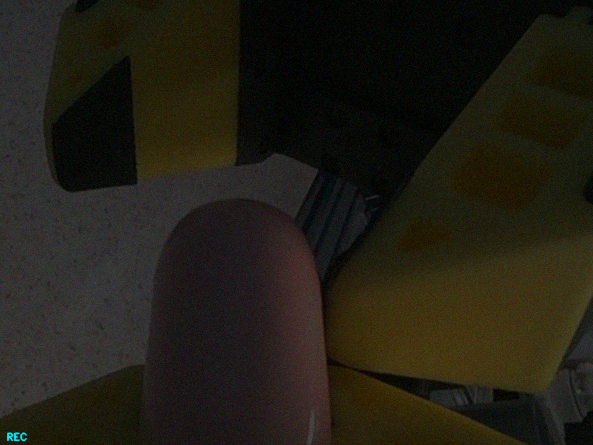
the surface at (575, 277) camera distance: 8.0 cm
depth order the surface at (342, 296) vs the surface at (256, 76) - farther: The surface at (256, 76)
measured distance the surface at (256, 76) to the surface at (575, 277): 9.5 cm
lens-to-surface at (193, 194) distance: 48.4 cm
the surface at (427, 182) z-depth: 8.4 cm
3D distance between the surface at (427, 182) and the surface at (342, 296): 2.0 cm
